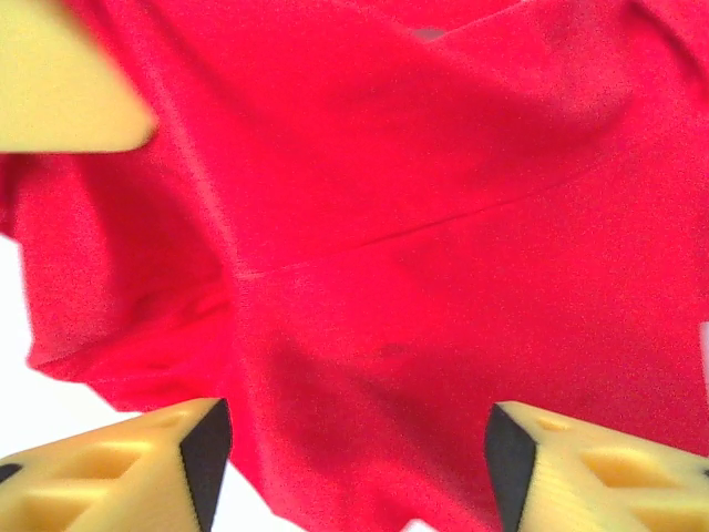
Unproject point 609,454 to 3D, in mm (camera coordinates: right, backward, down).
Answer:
(42, -70, 31)

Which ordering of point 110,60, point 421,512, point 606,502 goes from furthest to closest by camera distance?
point 421,512 > point 110,60 > point 606,502

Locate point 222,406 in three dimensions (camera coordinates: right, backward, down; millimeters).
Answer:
(-27, -91, 29)

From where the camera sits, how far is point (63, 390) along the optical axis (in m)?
0.250

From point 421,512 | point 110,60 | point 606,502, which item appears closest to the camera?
point 606,502

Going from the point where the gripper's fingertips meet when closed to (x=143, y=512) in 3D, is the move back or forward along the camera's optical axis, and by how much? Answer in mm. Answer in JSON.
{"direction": "back", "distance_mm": 35}

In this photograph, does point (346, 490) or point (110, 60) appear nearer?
point (110, 60)

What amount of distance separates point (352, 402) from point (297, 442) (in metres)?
0.018

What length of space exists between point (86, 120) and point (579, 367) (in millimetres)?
135

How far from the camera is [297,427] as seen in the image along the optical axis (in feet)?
0.371

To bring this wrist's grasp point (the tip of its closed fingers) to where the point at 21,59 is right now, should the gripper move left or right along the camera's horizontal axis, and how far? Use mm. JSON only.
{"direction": "left", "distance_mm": 53}

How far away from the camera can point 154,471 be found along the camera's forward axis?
63 mm

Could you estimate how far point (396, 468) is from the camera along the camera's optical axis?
113 mm

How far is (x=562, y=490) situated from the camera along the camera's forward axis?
0.063m

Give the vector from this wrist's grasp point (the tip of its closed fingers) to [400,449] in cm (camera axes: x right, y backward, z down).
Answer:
(1.1, -2.0, 1.5)

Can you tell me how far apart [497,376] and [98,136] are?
11.2cm

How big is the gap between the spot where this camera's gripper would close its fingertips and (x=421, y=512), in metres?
0.040

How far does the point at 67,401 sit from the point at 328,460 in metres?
0.208

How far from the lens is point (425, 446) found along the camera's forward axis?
0.116 metres

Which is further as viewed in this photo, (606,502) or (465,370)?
(465,370)

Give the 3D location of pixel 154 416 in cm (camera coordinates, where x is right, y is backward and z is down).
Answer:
(-3.7, -8.1, 2.8)

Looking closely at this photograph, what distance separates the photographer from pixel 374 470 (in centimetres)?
11.4

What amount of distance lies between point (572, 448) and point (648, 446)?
1.3 cm

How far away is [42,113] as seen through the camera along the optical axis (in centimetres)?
7.5

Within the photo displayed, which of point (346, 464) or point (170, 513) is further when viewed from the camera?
point (346, 464)

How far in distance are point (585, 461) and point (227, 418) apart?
2.75 inches

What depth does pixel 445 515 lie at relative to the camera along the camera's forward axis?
11.2 cm
